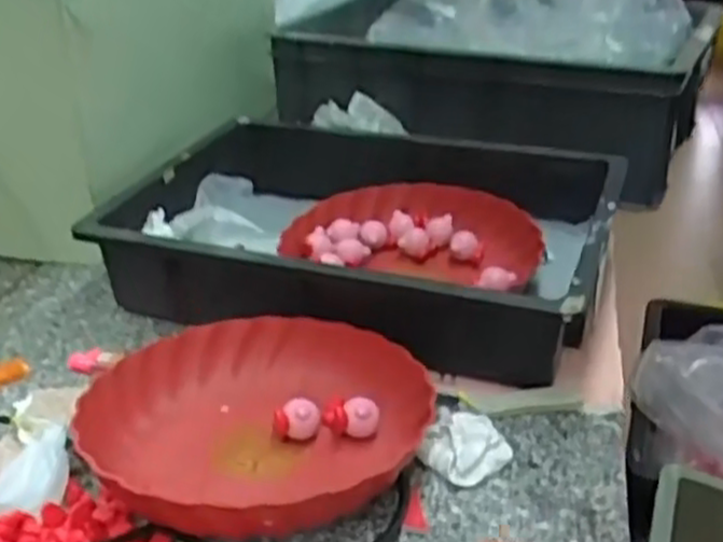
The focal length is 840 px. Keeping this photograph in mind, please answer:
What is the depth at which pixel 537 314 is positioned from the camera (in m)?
0.62

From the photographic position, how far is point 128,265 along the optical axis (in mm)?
772

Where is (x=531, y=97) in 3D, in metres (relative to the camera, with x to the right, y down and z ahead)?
(0.182, -0.186, 0.908)

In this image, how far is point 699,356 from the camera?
3.110 feet

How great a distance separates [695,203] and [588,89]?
6.693ft

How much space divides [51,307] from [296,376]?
0.31 m

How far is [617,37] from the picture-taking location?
86.9cm

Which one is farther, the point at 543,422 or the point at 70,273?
the point at 70,273

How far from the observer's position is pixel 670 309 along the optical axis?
48.21 inches

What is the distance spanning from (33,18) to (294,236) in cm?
33.3

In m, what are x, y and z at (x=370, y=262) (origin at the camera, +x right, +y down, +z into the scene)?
(0.008, -0.008, 0.833)

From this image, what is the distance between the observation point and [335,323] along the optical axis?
69.0 centimetres

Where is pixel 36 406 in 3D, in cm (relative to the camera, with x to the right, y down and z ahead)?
(-25.8, 10.8, 66.6)

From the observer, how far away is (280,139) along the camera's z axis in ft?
3.13

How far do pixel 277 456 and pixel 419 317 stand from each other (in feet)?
0.50

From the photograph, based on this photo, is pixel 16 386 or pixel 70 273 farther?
pixel 70 273

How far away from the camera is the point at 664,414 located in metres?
0.94

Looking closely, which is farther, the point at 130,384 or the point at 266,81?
the point at 266,81

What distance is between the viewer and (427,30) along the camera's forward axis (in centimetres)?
113.3

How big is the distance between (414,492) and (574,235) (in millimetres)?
385

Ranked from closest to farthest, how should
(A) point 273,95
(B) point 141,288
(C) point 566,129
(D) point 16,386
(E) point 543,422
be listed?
(E) point 543,422
(D) point 16,386
(B) point 141,288
(C) point 566,129
(A) point 273,95

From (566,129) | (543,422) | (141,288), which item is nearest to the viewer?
(543,422)

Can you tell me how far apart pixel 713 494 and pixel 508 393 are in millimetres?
353
